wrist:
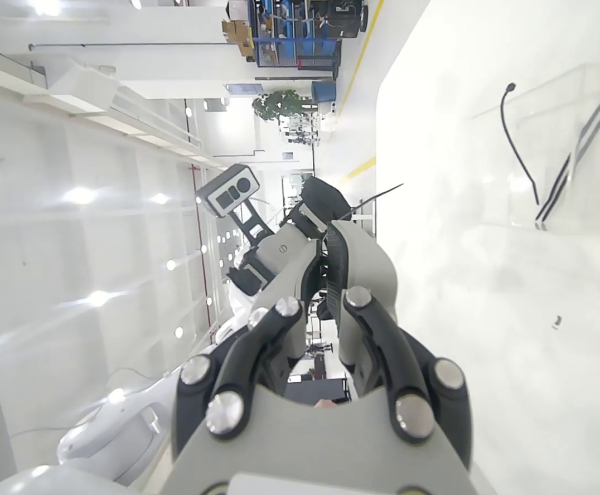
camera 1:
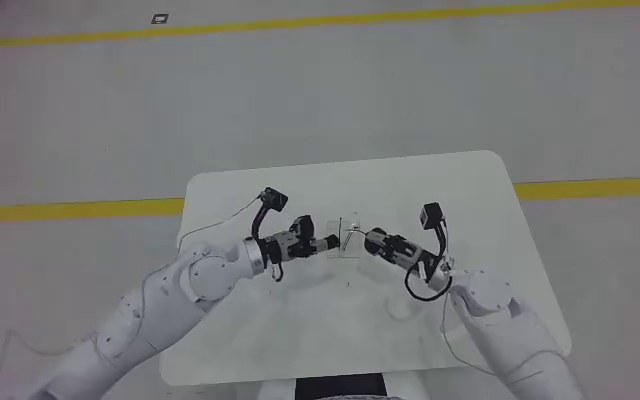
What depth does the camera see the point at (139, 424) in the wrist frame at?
Looks like 0.47 m.

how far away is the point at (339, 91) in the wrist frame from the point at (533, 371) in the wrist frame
approx 5.34 m

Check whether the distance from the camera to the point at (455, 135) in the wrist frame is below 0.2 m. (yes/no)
no

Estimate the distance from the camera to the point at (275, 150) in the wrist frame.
The camera is 6.55 m from the point at (275, 150) in the wrist frame.

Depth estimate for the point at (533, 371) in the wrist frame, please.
0.19 m.

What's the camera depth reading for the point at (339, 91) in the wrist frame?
4.52 m.

